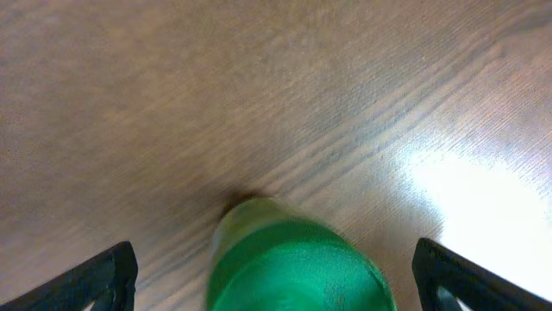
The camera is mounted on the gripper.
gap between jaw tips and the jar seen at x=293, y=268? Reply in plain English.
From the end effector fingertips to the jar seen at x=293, y=268 it is 0.9 centimetres.

